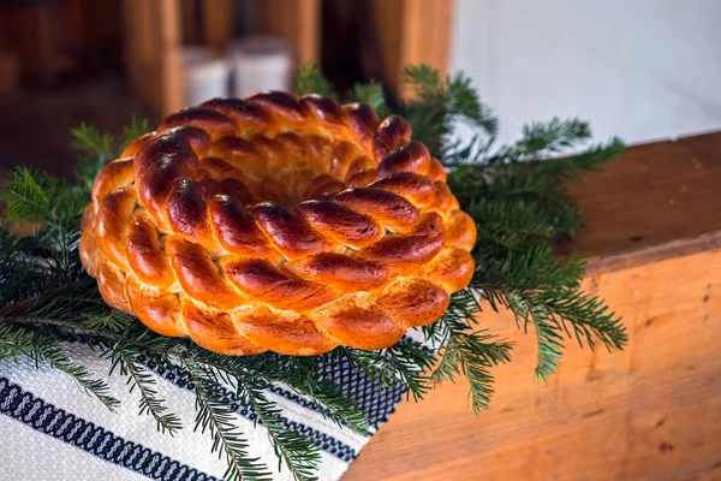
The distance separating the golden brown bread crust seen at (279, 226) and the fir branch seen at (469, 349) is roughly 200 mm.
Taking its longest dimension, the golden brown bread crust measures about 292 mm.
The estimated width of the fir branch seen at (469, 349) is 59 mm.
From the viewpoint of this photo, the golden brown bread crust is 925 mm away.
